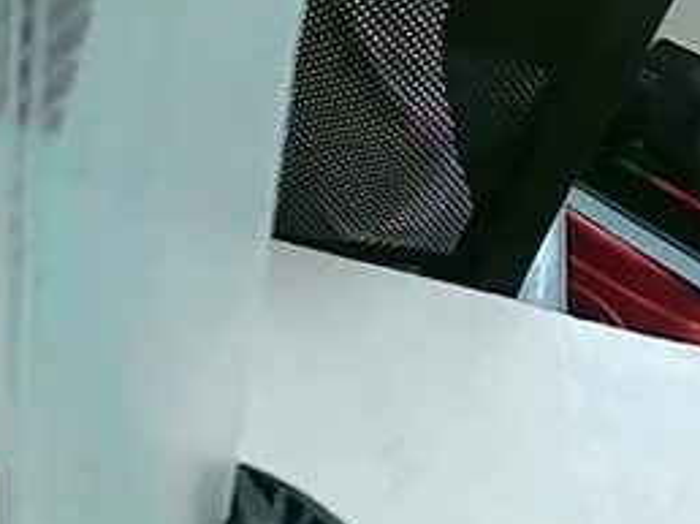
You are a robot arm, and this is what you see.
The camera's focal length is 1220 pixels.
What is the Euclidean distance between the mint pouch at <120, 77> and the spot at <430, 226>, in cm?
60.4 cm

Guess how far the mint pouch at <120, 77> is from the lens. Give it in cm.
10.2 cm

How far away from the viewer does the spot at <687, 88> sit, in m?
1.542 m

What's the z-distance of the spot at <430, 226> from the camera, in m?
0.703 m

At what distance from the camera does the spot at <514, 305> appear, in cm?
42.9 cm

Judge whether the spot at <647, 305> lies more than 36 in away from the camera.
Yes

